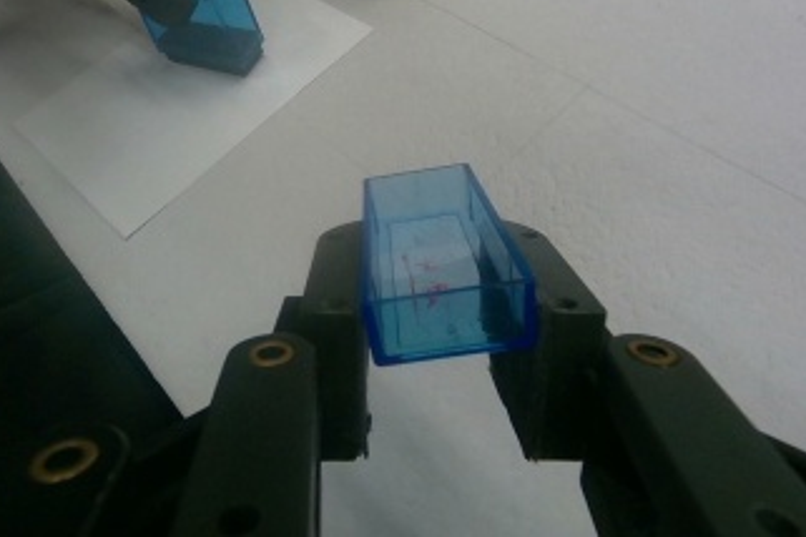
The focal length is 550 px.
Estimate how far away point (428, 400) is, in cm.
17.2
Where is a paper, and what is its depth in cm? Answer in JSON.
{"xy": [141, 124], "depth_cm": 25.2}
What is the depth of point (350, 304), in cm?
7.9
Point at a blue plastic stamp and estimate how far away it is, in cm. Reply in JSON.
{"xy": [478, 287], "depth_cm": 7.8}
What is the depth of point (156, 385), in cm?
19.0
